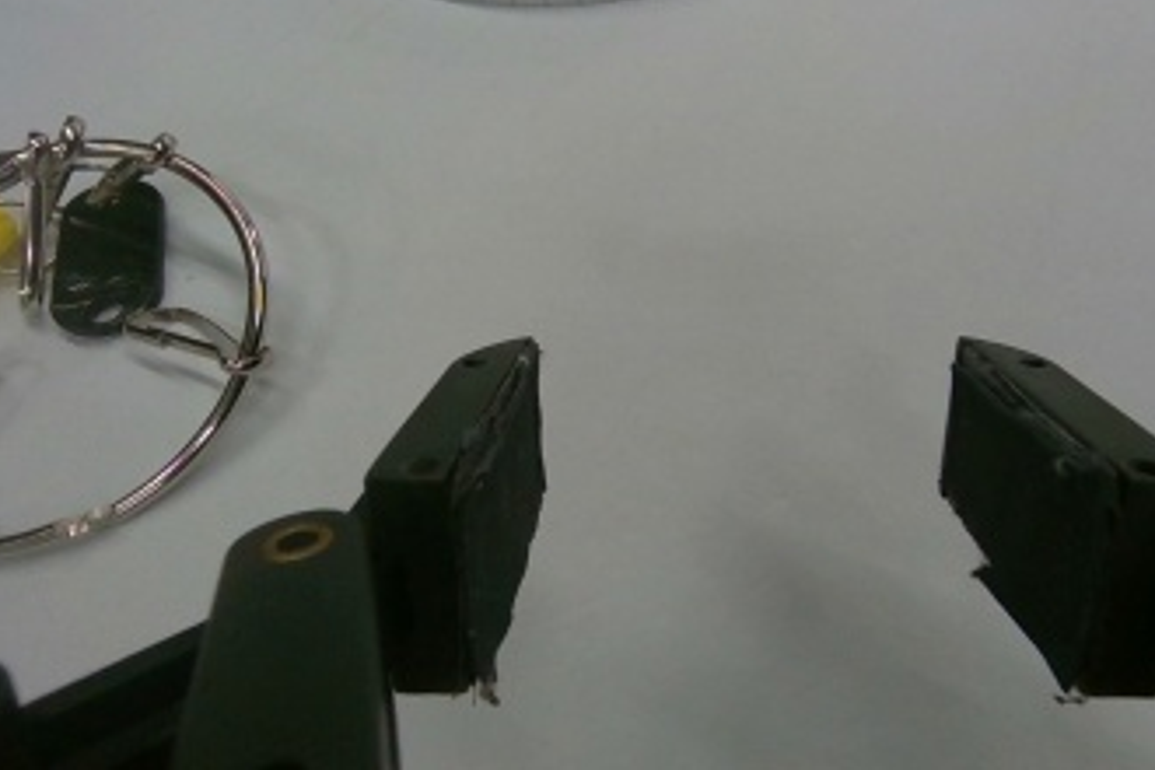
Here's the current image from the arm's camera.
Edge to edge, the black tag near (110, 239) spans 2 cm.
